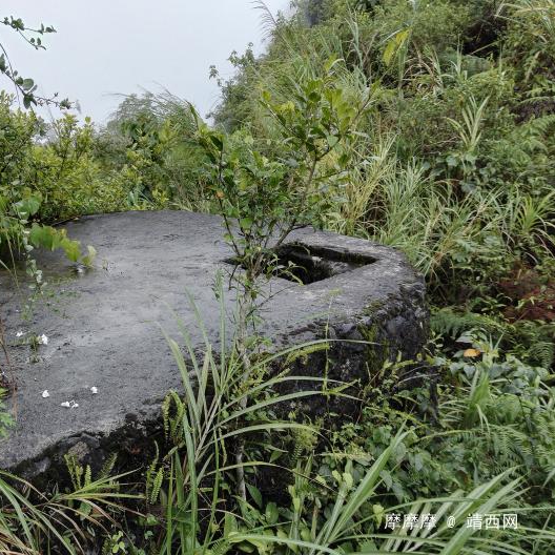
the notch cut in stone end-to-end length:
0.83 m.
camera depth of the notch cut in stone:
3.70 m.
